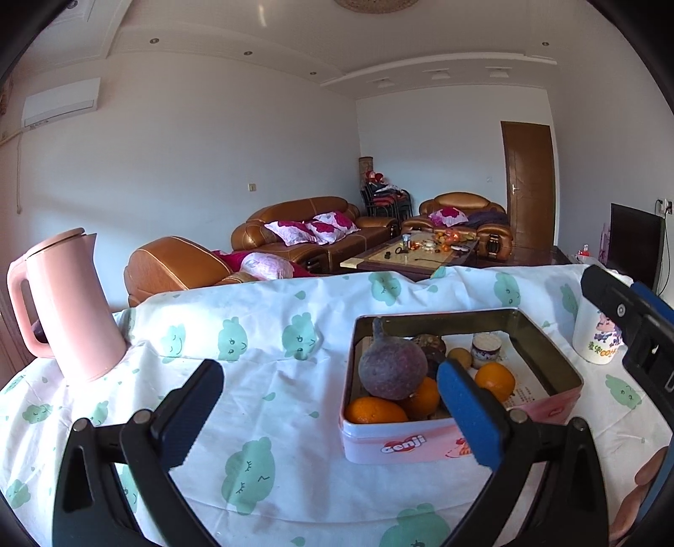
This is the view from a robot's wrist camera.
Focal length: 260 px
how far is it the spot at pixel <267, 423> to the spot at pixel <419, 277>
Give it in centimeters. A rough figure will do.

It comes to 140 centimeters.

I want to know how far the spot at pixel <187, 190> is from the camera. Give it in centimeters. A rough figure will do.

That's 212 centimeters.

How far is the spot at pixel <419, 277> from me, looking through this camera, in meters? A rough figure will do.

It's 1.46 meters away.

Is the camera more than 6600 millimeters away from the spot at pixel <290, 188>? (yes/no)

No.

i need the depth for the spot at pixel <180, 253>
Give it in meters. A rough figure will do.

About 1.14 meters from the camera.

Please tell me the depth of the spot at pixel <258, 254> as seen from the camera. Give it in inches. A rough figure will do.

Estimated at 57 inches.

